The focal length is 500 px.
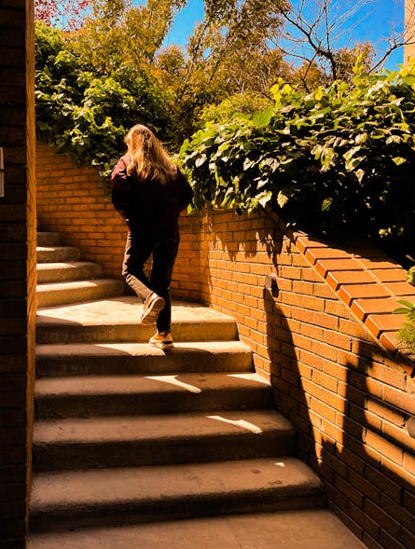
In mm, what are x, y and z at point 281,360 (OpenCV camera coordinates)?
(519, 604, 3537)

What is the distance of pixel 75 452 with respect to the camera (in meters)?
2.98

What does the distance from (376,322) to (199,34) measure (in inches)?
493

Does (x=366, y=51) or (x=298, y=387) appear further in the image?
(x=366, y=51)

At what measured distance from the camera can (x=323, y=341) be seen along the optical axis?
299 centimetres

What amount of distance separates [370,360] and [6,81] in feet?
7.23

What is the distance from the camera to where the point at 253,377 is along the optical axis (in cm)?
384

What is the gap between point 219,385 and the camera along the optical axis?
362cm

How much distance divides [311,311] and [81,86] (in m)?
5.28

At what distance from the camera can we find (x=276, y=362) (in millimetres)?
3602

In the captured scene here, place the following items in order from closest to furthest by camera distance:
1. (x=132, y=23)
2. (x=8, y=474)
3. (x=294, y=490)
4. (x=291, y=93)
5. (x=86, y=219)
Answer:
(x=8, y=474)
(x=294, y=490)
(x=291, y=93)
(x=86, y=219)
(x=132, y=23)

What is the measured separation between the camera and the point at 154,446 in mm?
3087

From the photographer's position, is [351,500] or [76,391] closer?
[351,500]

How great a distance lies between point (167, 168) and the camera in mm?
3791

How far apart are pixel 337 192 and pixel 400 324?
115cm

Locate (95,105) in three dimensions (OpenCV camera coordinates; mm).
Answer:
(-1462, -2205, 6440)

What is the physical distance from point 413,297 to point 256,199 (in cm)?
126

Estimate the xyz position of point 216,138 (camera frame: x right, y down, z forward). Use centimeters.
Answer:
(8, -113, 412)

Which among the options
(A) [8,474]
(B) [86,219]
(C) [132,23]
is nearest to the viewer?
(A) [8,474]

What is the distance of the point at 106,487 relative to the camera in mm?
2812

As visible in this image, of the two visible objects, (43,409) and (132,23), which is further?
(132,23)

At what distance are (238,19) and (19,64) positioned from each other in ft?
42.1

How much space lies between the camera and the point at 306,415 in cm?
322
